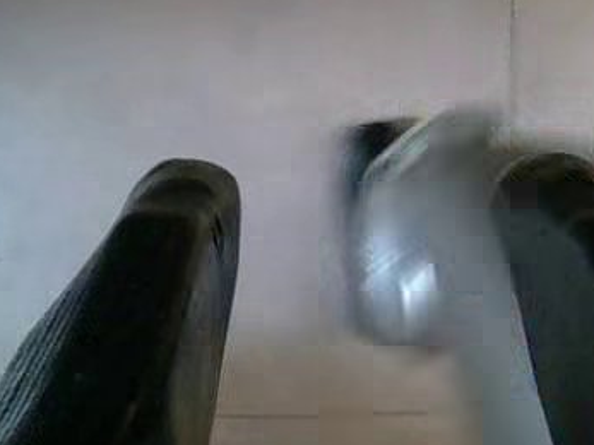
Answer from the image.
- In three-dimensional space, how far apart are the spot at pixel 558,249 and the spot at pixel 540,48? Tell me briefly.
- 54.9 cm or so.
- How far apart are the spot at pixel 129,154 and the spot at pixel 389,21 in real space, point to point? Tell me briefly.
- Around 26.2 cm.
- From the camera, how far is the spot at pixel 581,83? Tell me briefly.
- Depth: 58.1 cm.
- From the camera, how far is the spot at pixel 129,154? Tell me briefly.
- Close to 63.9 cm.
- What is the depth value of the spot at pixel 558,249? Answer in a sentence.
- The spot at pixel 558,249 sits about 8.1 cm away.
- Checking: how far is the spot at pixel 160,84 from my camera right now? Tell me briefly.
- Estimated at 62.1 cm.
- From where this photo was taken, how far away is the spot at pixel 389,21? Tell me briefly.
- Maybe 58.6 cm.
